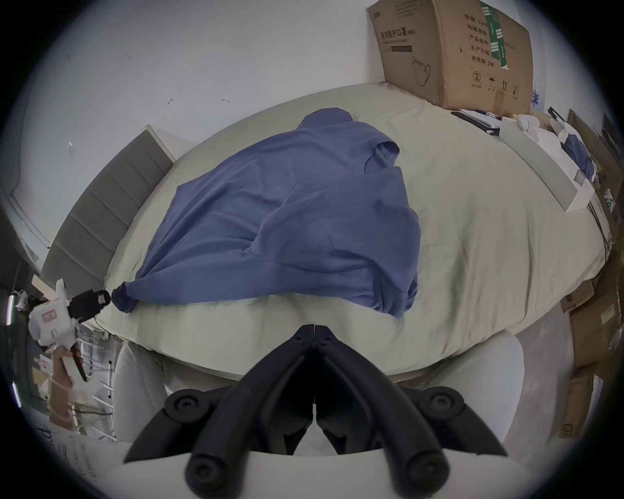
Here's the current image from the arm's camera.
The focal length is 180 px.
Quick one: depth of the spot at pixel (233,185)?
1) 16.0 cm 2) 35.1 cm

2

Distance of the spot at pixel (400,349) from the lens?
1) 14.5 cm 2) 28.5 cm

1

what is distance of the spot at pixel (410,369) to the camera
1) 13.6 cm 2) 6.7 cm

1

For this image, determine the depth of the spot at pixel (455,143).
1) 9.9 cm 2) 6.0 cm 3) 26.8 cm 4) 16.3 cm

3

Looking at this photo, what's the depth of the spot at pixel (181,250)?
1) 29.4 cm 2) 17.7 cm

1

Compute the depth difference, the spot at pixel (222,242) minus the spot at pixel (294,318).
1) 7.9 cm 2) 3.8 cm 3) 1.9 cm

1

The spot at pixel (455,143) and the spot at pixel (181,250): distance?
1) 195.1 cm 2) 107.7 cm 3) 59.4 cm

3

